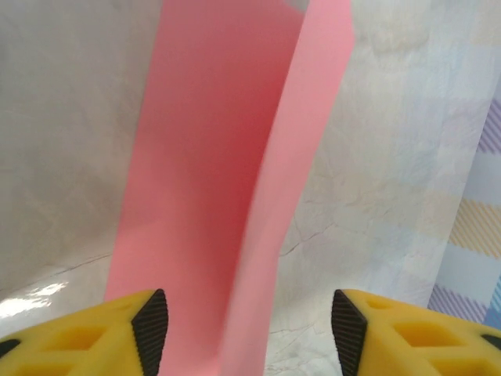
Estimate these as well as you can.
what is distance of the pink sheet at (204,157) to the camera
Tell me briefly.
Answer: Maybe 0.128 metres.
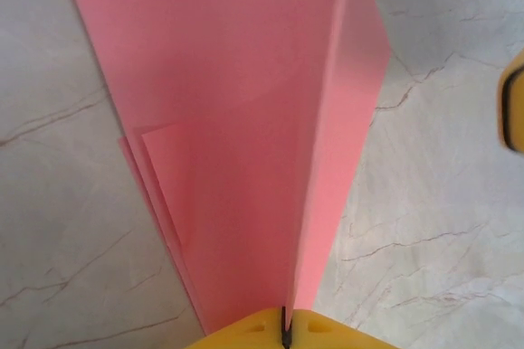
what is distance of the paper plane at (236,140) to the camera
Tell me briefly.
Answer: Maybe 0.094 metres.
